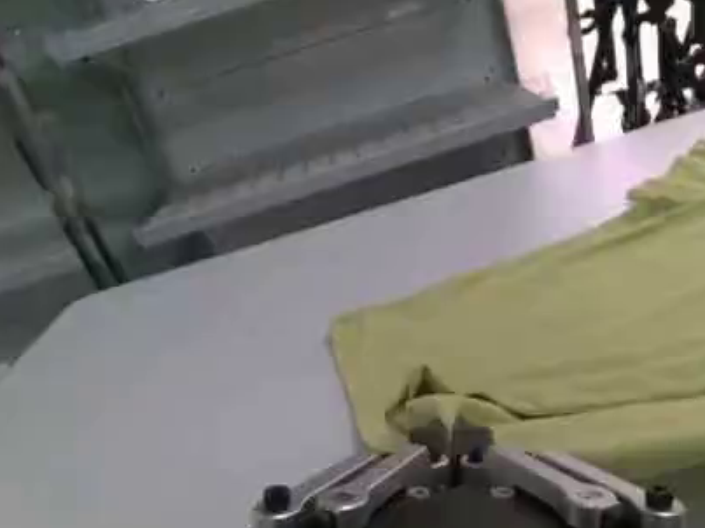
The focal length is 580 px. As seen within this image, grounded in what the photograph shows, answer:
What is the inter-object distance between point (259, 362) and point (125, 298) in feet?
0.967

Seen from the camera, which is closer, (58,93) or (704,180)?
(704,180)

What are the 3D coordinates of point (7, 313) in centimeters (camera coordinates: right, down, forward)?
(-90.7, 13.5, 162.4)

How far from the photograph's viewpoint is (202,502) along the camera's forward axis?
0.330 m

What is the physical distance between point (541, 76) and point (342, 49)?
0.526 meters

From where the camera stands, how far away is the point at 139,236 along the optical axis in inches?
48.56

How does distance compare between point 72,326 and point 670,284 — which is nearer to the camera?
point 670,284

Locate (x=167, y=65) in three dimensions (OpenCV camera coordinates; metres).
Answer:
(-0.433, -0.468, 1.444)

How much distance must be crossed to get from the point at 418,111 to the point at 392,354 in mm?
1094

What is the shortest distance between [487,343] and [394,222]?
279 mm

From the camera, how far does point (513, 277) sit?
0.432 meters

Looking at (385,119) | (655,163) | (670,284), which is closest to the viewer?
(670,284)

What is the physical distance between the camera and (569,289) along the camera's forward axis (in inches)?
15.64

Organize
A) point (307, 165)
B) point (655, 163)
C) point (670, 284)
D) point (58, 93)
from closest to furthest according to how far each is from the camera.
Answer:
point (670, 284) → point (655, 163) → point (58, 93) → point (307, 165)

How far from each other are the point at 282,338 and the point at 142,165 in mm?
1087

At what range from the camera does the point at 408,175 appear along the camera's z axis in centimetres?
151.4

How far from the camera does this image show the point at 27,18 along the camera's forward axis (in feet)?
3.669

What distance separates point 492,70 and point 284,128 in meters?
0.549

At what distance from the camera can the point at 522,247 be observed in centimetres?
48.1

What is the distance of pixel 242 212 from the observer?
122.1 centimetres

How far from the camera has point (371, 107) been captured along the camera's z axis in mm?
1498

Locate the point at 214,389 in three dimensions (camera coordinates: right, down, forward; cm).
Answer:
(-10.1, 9.3, 43.7)

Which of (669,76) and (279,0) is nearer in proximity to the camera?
(669,76)
